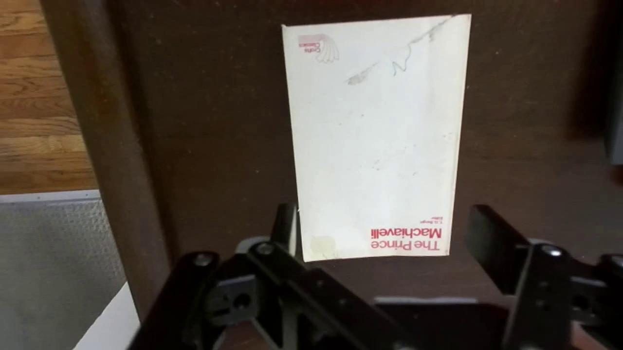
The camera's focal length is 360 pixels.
Input: Camera distance of the spot at pixel <242, 327>?
Output: It's about 339 mm away.
Input: Find the book. Give the pixel, then the depth in mm.
Output: <369, 135>, 272 mm
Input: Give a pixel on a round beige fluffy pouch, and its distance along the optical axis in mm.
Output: I don't see the round beige fluffy pouch anywhere in the frame.
Input: How far off is the spot at pixel <400, 282> from the spot at pixel <572, 42>?
Output: The distance is about 228 mm.
